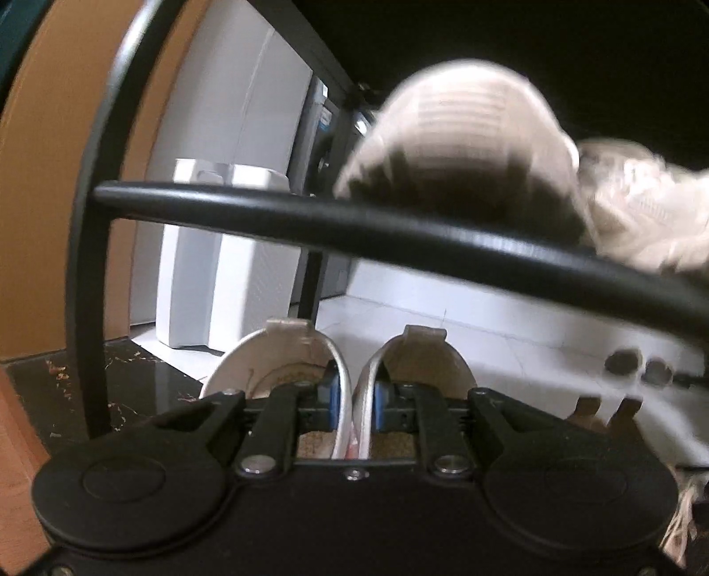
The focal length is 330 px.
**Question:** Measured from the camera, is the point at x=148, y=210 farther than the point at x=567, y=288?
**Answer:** yes

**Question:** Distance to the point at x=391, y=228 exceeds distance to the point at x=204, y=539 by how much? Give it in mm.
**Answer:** 40

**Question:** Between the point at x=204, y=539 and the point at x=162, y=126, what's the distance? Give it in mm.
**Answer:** 676

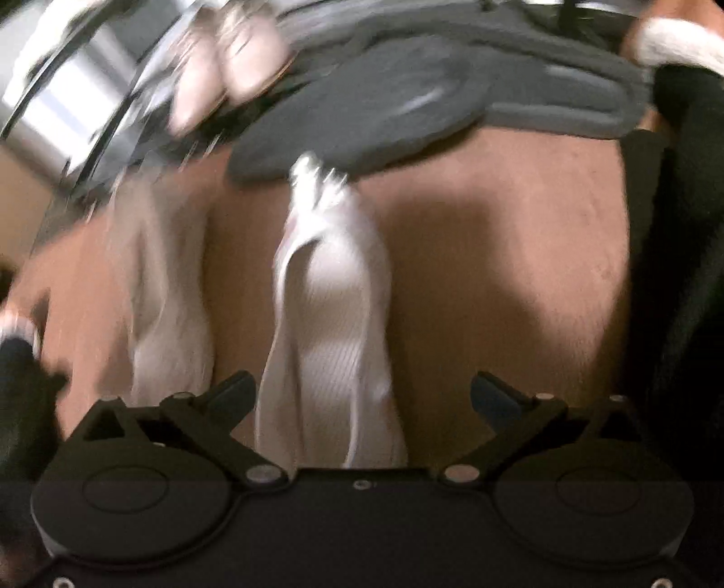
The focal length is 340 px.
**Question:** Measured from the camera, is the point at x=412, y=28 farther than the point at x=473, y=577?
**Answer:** yes

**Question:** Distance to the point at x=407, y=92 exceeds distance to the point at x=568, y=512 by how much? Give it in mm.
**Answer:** 165

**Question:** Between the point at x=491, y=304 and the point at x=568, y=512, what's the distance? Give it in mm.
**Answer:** 191

